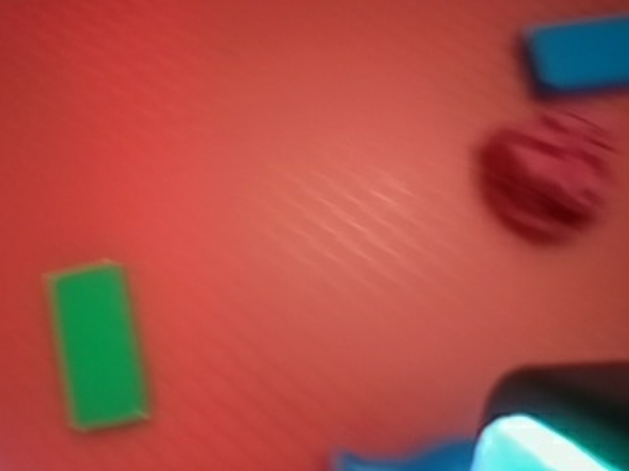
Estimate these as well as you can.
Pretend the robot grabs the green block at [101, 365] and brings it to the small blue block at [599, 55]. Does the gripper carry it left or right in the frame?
right
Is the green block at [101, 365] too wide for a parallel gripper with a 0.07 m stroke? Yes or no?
no
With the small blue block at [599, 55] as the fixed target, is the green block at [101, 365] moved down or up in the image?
up
